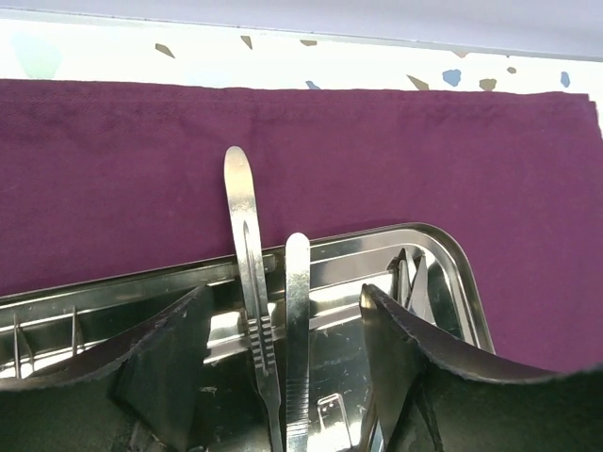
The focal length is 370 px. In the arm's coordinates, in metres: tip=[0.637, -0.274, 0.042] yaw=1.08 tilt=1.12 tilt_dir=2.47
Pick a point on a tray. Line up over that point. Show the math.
Tray: pixel (47, 325)
Going straight down, the gripper lands at: (277, 292)
Gap right in the image: about -0.084 m
Gap up in the image: about -0.014 m
Image right, in the arm's axes = (cos(yaw), sin(yaw)) = (cos(1.08), sin(1.08)) = (0.471, 0.882)
Image up, in the arm's axes = (-sin(yaw), cos(yaw)) = (-0.882, 0.471)
Move = gap right * image right + gap up * image up = -0.084 * (0.471, 0.882) + (-0.014) * (-0.882, 0.471) = (-0.027, -0.081) m
Goal = tip + move = (0.637, -0.274) + (-0.027, -0.081) = (0.610, -0.355) m
Length of the move = sqrt((-0.027)^2 + (-0.081)^2) = 0.085 m
Lined up already (within 0.02 m)? 0.085 >= 0.02, so no
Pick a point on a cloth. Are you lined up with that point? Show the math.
Cloth: pixel (111, 173)
Going straight down, the gripper lands at: (277, 292)
Gap right in the image: about -0.071 m
Gap up in the image: about 0.046 m
Image right, in the arm's axes = (cos(yaw), sin(yaw)) = (cos(1.08), sin(1.08)) = (0.471, 0.882)
Image up, in the arm's axes = (-sin(yaw), cos(yaw)) = (-0.882, 0.471)
Move = gap right * image right + gap up * image up = -0.071 * (0.471, 0.882) + 0.046 * (-0.882, 0.471) = (-0.074, -0.041) m
Goal = tip + move = (0.637, -0.274) + (-0.074, -0.041) = (0.563, -0.315) m
Length of the move = sqrt((-0.074)^2 + (-0.041)^2) = 0.085 m
Lined up (within 0.02 m)? 0.085 >= 0.02, so no
